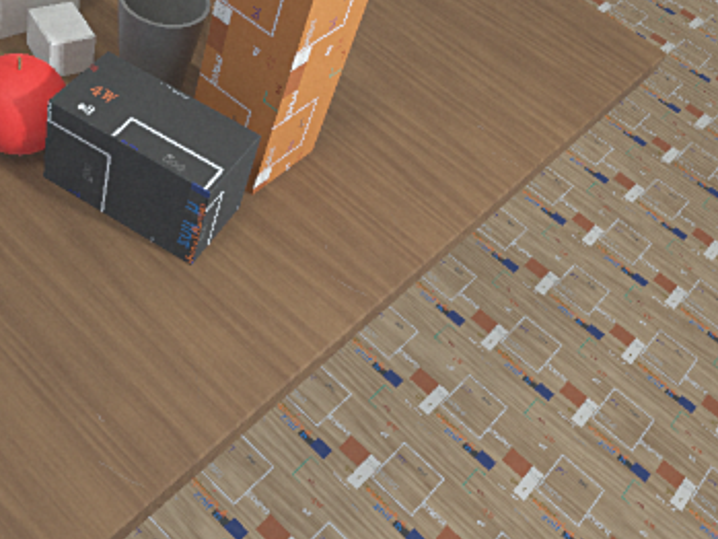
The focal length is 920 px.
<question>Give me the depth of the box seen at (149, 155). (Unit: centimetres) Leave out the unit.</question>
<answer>58.2</answer>
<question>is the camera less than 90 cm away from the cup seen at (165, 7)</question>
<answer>yes</answer>
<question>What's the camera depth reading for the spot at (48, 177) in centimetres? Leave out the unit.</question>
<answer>64.1</answer>
